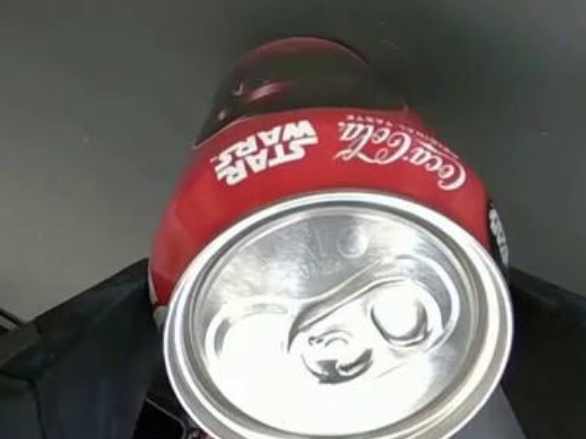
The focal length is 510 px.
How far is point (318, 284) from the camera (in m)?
0.087
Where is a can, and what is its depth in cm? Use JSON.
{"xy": [330, 254], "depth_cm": 8.5}
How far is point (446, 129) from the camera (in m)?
0.193
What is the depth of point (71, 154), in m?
0.226
